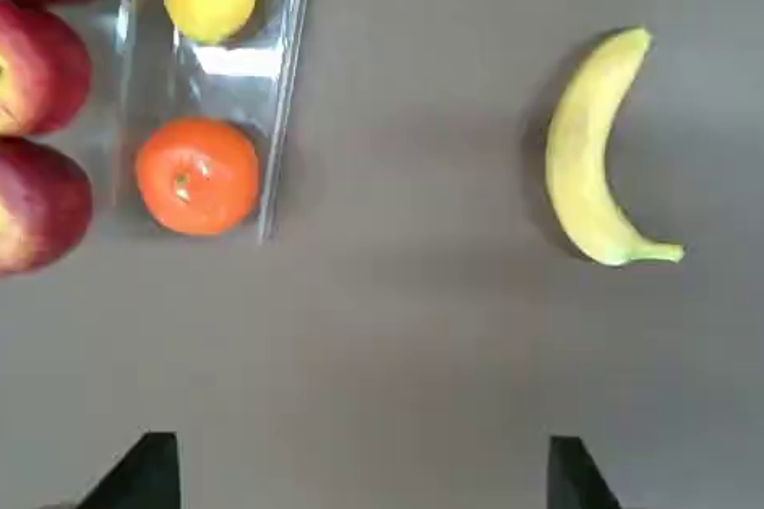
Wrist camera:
The banana lies to the gripper's right.
The gripper's vertical error to the banana, expressed in its own frame, is 25 millimetres up.
